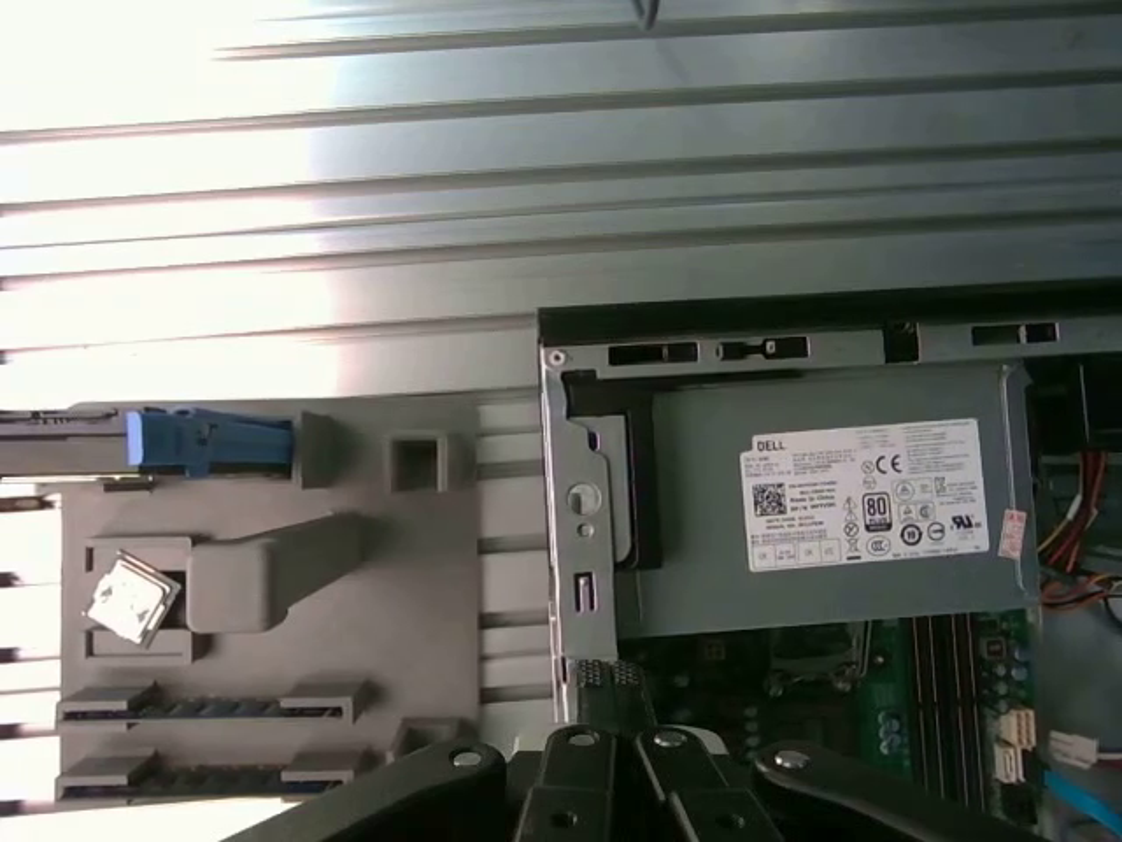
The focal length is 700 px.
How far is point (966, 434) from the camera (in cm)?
21.9
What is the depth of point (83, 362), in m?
0.372
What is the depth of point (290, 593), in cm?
24.8
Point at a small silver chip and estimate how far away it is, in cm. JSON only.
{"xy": [134, 595], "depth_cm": 34.8}
